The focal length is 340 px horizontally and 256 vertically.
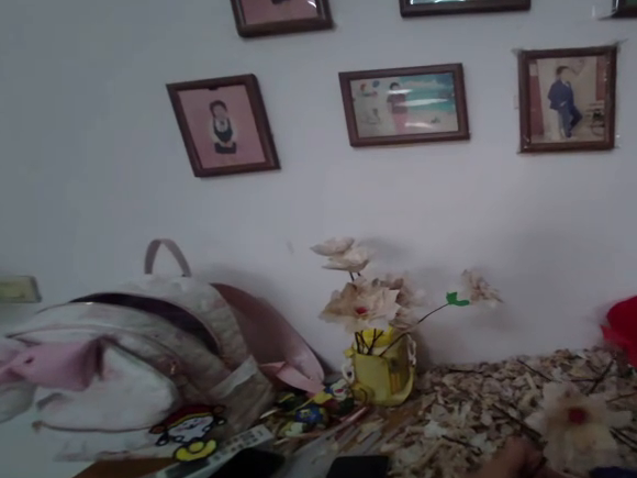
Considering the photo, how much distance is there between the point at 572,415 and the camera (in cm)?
19.2

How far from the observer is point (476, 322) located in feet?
1.932

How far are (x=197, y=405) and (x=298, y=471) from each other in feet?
0.563

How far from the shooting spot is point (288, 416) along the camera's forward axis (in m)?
0.597

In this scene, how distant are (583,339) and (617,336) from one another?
0.423 feet

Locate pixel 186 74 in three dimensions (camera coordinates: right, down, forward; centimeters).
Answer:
(-19.7, -36.5, 71.5)

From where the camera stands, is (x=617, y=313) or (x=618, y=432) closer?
(x=618, y=432)

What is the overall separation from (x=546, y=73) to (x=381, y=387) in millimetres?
722

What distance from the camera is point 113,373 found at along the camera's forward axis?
52.1 centimetres

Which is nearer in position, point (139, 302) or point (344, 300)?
point (344, 300)

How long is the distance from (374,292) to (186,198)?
19.29 inches

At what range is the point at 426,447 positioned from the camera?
1.436ft

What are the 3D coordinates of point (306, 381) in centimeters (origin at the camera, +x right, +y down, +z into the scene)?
(-1.5, 34.2, 68.2)

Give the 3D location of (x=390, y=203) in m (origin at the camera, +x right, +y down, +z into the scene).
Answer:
(0.123, -0.083, 0.615)

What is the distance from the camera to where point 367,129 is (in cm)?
59.6

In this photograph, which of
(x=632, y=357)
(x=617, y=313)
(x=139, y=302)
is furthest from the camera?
(x=139, y=302)

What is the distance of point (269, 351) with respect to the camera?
2.547 ft

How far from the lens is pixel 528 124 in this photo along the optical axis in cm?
47.6

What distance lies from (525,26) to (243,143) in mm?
531

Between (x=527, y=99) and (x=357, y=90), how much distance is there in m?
0.279

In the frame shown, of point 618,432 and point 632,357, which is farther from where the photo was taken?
point 632,357

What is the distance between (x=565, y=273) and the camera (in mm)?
499

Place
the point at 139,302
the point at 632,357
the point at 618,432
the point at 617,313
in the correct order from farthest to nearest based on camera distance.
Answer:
1. the point at 139,302
2. the point at 617,313
3. the point at 632,357
4. the point at 618,432
